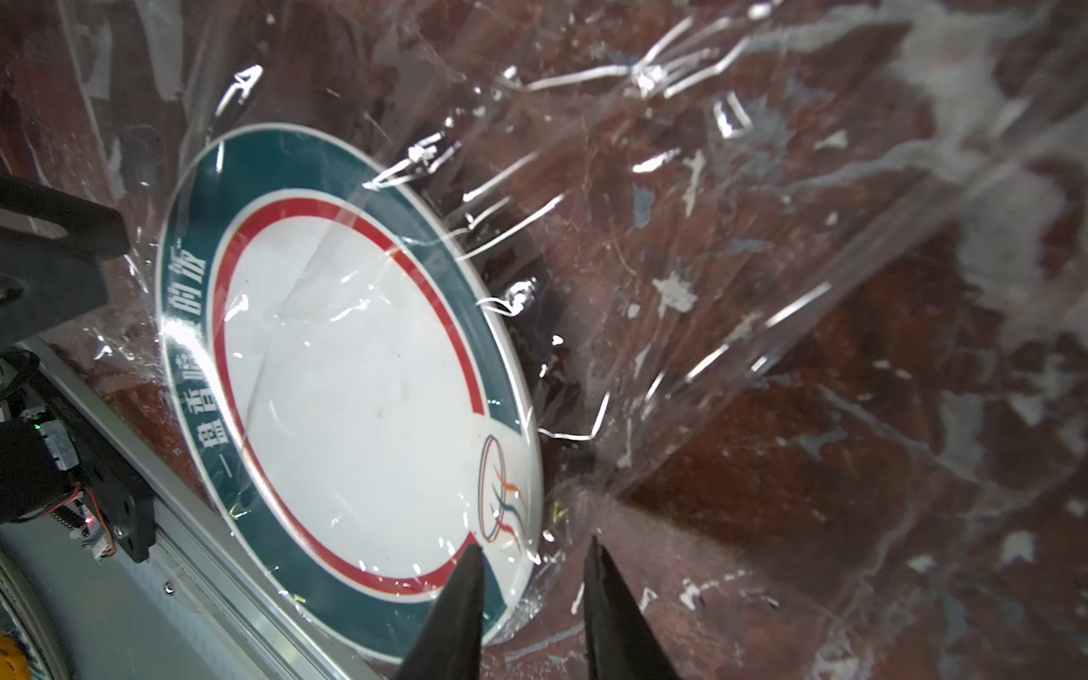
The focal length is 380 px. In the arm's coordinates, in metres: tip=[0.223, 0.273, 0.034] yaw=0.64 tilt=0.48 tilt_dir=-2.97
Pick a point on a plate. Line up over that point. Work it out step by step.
Plate: at (345, 381)
Where the gripper would land: (570, 496)
Gap right in the picture ≈ -0.084 m
Gap up in the picture ≈ 0.026 m
Picture right, in the arm's axes = (cos(yaw), sin(yaw)) = (cos(0.64), sin(0.64)) = (0.802, 0.597)
Picture up, in the arm's axes = (-sin(yaw), cos(yaw)) = (-0.597, 0.802)
Move = gap right × picture right + gap up × picture up = -0.084 × (0.802, 0.597) + 0.026 × (-0.597, 0.802) = (-0.083, -0.029) m
New position = tip + move = (0.223, 0.273) + (-0.083, -0.029) = (0.140, 0.244) m
Length of the move = √((-0.083)² + (-0.029)²) = 0.088 m
Lined up before moving (within 0.02 m)? 0.088 ≥ 0.02, so no
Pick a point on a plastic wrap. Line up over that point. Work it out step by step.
Plastic wrap: at (629, 152)
Where the gripper would land: (570, 496)
Gap right in the picture ≈ 0.012 m
Gap up in the picture ≈ 0.091 m
Picture right, in the arm's axes = (cos(yaw), sin(yaw)) = (cos(0.64), sin(0.64)) = (0.802, 0.597)
Picture up, in the arm's axes = (-sin(yaw), cos(yaw)) = (-0.597, 0.802)
Move = gap right × picture right + gap up × picture up = 0.012 × (0.802, 0.597) + 0.091 × (-0.597, 0.802) = (-0.045, 0.080) m
New position = tip + move = (0.223, 0.273) + (-0.045, 0.080) = (0.178, 0.353) m
Length of the move = √((-0.045)² + 0.080²) = 0.092 m
Lined up before moving (within 0.02 m)? 0.092 ≥ 0.02, so no
